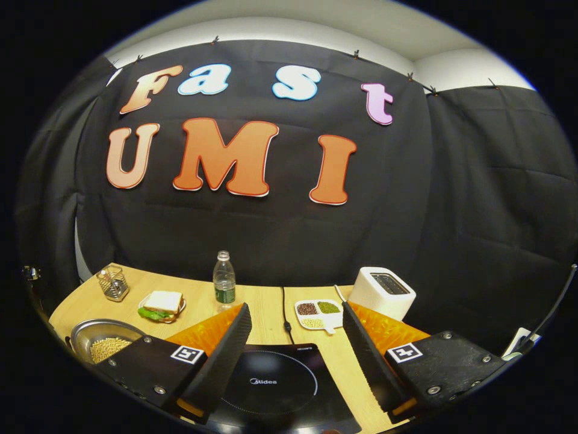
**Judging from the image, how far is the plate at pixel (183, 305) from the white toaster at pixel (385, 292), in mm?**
570 millimeters

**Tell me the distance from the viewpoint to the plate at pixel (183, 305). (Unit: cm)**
46.8 centimeters

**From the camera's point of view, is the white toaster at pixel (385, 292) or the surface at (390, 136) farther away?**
The surface at (390, 136)

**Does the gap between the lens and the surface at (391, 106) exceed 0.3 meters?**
Yes

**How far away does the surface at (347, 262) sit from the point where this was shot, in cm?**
78.2 centimeters

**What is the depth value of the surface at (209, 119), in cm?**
55.3 centimeters

